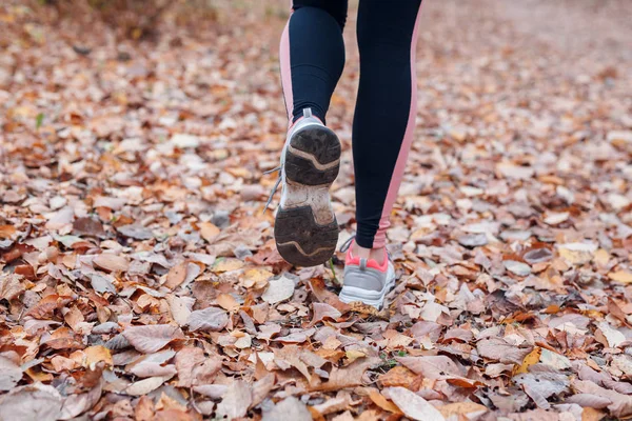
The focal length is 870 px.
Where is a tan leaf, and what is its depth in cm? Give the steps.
Position in the image: (348, 375)
Endpoints: (315, 389), (379, 359)
Apparent span = √((379 − 315)² + (389 − 359)²) = 71 px
True span ≈ 10.0 cm
Distance from the camera = focal length × true span ÷ apparent span = 870 × 10.0 ÷ 71 = 122.5 cm
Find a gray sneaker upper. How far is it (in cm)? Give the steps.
Position in the image: (364, 278)
Endpoints: (344, 274), (386, 281)
Apparent span = √((386 − 344)² + (281 − 274)²) = 43 px
True span ≈ 7.1 cm
Distance from the camera = focal length × true span ÷ apparent span = 870 × 7.1 ÷ 43 = 143.7 cm
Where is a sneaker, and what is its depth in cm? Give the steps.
Position in the image: (307, 193)
Endpoints: (302, 264), (311, 111)
Apparent span = √((311 − 302)² + (264 − 111)²) = 153 px
True span ≈ 23.0 cm
Distance from the camera = focal length × true span ÷ apparent span = 870 × 23.0 ÷ 153 = 130.8 cm
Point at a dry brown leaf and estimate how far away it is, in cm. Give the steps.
Position in the image: (152, 337)
Endpoints: (125, 338), (182, 334)
Apparent span = √((182 − 125)² + (338 − 334)²) = 57 px
True span ≈ 8.4 cm
Distance from the camera = focal length × true span ÷ apparent span = 870 × 8.4 ÷ 57 = 128.2 cm
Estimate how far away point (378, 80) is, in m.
1.35
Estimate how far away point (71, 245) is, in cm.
158.5
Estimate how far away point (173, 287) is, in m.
1.50
